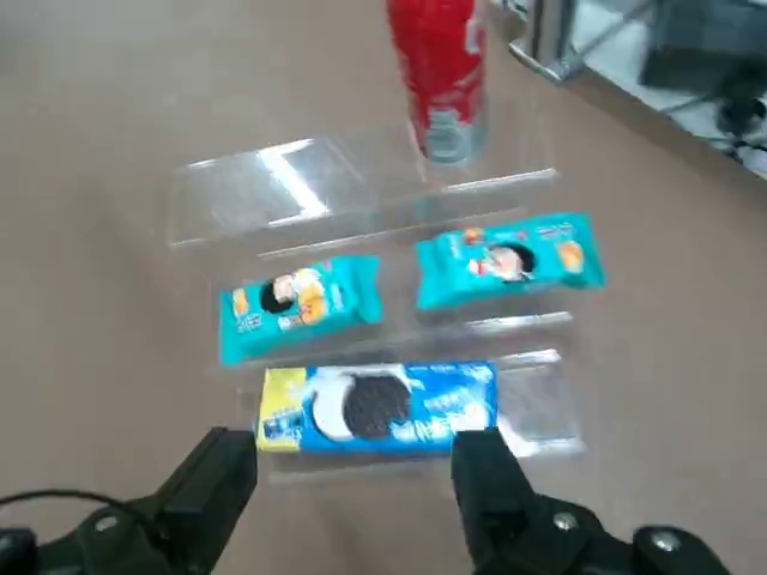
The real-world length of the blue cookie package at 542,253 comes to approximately 0.12 m.
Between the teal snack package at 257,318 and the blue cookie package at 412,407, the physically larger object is the blue cookie package.
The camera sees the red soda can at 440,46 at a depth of 0.24 m.
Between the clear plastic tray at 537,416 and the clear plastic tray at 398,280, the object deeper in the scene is the clear plastic tray at 398,280.
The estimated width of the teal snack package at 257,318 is 0.05 m.
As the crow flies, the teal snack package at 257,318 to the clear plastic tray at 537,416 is 0.24 m.
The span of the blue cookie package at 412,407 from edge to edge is 0.06 m.
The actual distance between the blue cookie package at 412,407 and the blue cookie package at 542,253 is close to 0.14 m.
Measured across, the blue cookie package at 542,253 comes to 0.05 m.
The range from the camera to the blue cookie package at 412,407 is 0.33 m.
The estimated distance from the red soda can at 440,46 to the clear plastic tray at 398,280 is 0.25 m.
